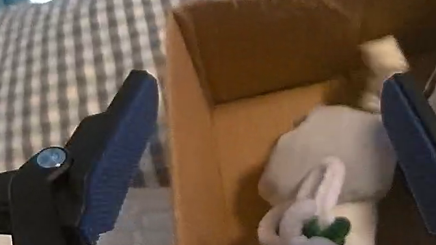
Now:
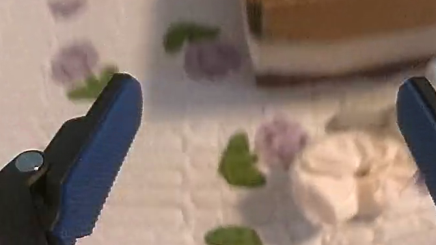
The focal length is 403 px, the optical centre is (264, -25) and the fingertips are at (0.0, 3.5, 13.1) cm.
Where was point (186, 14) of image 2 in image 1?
[135, 238]
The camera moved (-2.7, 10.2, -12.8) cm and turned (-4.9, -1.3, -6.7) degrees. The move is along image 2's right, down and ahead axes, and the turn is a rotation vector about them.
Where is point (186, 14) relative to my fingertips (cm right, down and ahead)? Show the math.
In image 1: (135, 238)
Lens distortion: too large to triangulate
Depth ~ 35.7 cm
Right of the camera = (x - centre x) * depth / focal length = (186 - 264) * 35.7 / 403 = -6.9 cm
Down from the camera = (y - centre y) * depth / focal length = (14 - (-25)) * 35.7 / 403 = 3.5 cm
Offset = (right, down, depth) - fingertips = (-6.9, 3.5, 35.7) - (0.0, 3.5, 13.1) = (-6.9, 0.0, 22.6) cm
Between the fingers? no
